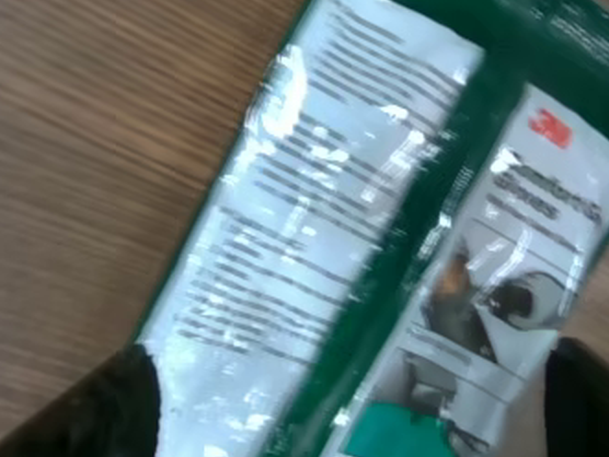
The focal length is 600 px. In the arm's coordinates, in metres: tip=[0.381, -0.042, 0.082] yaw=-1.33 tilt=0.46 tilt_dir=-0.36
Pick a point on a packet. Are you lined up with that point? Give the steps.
Packet: at (438, 163)
Spot straight below the gripper: (272, 259)
Error right in the picture ≈ 0.051 m
Error up in the picture ≈ 0.028 m
Picture right, in the arm's axes = (cos(yaw), sin(yaw)) = (cos(-1.33), sin(-1.33)) = (0.238, -0.971)
Picture up, in the arm's axes = (-sin(yaw), cos(yaw)) = (0.971, 0.238)
Move = error right × picture right + error up × picture up = 0.051 × (0.238, -0.971) + 0.028 × (0.971, 0.238) = (0.039, -0.043) m
New position = tip + move = (0.381, -0.042) + (0.039, -0.043) = (0.420, -0.085) m
Distance to move = √(0.039² + (-0.043)²) = 0.058 m
Lined up (within 0.02 m)? 0.058 ≥ 0.02, so no
